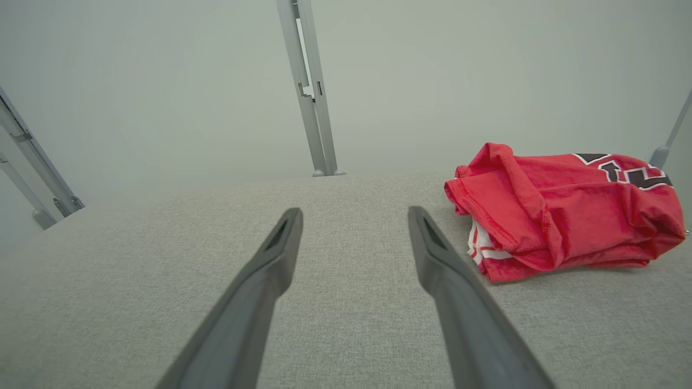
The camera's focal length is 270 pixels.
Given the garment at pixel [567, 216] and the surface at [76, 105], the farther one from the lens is the surface at [76, 105].
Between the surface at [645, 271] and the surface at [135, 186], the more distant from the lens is the surface at [135, 186].
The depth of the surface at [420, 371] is 207 millimeters.
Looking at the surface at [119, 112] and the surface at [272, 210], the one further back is the surface at [119, 112].
